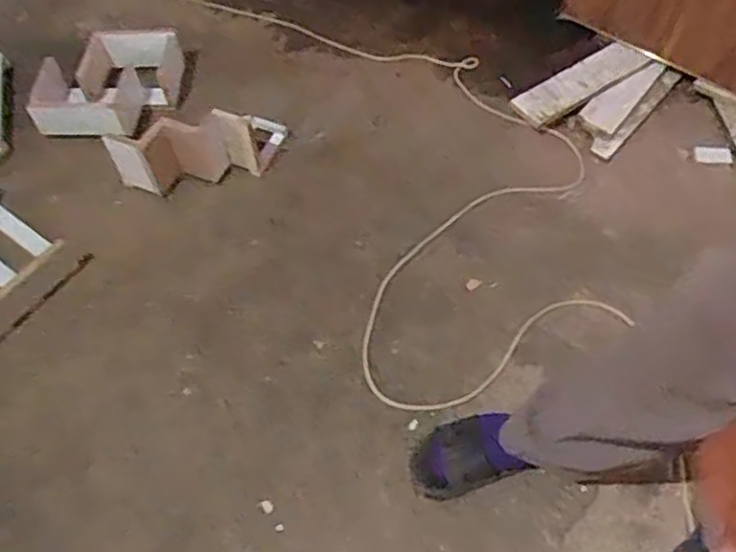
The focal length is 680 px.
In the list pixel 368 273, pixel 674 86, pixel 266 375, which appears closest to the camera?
pixel 266 375

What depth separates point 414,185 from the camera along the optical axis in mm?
1491

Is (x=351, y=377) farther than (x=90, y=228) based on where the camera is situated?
No

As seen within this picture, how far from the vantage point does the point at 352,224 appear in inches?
56.52

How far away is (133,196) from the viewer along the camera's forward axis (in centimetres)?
145.5

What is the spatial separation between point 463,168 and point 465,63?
321 millimetres

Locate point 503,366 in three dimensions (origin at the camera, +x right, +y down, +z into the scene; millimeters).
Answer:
(248, 166, 1251)

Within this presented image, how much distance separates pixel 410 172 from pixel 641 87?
1.868 feet

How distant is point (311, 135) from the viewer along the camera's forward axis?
1573 mm

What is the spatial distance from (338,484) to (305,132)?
0.803 m

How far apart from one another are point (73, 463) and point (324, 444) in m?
0.422

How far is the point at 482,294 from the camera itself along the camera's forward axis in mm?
1347

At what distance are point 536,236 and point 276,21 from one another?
864mm

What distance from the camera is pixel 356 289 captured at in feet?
4.467

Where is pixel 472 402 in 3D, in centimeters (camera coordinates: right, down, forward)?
(18.7, 22.4, 121.6)

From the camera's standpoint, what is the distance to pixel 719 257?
1.329m

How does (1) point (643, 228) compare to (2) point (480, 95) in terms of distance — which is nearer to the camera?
(1) point (643, 228)

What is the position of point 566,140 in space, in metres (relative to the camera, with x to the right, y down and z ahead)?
(0.441, -0.301, 1.515)

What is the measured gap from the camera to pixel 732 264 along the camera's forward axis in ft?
4.266

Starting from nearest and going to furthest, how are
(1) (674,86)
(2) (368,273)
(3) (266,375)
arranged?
(3) (266,375) < (2) (368,273) < (1) (674,86)

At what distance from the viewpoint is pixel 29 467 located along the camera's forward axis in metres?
1.168

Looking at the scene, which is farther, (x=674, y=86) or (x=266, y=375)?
(x=674, y=86)

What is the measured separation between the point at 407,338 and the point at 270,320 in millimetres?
265
